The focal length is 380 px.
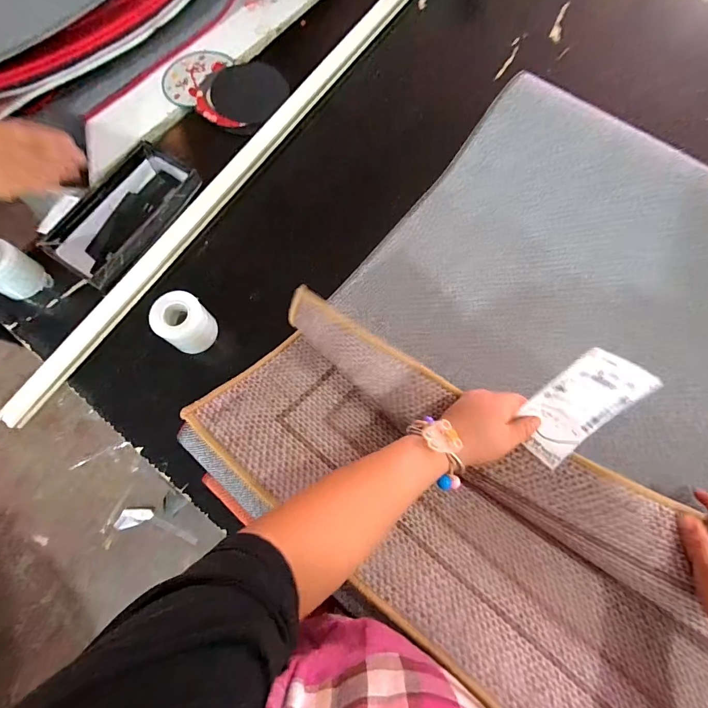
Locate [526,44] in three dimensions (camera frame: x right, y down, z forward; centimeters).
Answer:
(30.4, -54.5, 68.7)

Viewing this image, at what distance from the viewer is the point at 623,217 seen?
495 mm

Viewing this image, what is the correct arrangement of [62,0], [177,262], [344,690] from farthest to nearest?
[62,0], [177,262], [344,690]

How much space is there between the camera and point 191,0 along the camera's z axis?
0.708 m

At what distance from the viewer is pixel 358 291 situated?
524 millimetres

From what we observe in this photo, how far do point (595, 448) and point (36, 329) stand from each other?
774 millimetres

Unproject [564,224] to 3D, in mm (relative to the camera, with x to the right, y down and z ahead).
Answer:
(279, -172, 514)

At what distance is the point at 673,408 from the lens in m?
0.455

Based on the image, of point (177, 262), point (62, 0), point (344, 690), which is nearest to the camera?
point (344, 690)

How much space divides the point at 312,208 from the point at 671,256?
19.99 inches

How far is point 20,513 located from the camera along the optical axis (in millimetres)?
1180

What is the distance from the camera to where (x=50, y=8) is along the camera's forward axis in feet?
2.454

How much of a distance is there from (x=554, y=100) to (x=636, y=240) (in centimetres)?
22.7

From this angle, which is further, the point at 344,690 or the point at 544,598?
the point at 544,598

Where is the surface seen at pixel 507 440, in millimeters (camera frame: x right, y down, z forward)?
(146, 83, 365)

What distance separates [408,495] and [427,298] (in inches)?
10.78

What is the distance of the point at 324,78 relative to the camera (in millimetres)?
653

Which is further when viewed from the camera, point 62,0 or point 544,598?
point 62,0

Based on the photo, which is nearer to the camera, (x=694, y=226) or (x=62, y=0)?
(x=694, y=226)

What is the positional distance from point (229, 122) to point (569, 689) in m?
0.855

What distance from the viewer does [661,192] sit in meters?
0.482

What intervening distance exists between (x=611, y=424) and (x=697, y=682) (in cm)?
25.1

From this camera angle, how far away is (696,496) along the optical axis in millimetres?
390
